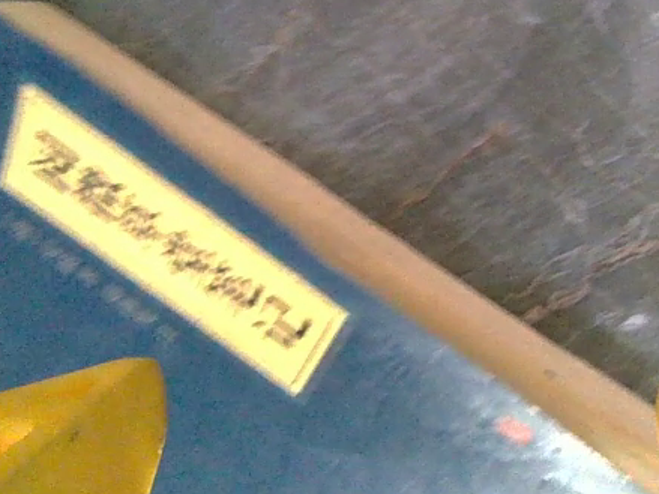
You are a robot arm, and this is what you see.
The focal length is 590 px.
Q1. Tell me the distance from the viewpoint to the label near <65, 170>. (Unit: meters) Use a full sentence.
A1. The range from the camera to the label near <65, 170> is 0.137 meters.

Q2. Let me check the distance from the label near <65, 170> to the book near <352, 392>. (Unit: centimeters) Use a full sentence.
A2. The vector from the label near <65, 170> to the book near <352, 392> has a length of 8.5 centimeters.

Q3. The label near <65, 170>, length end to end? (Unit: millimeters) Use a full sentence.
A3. A ruler laid along the label near <65, 170> would read about 91 millimeters.

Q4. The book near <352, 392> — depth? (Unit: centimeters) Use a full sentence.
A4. Looking through the camera, the book near <352, 392> is about 13.2 centimeters away.

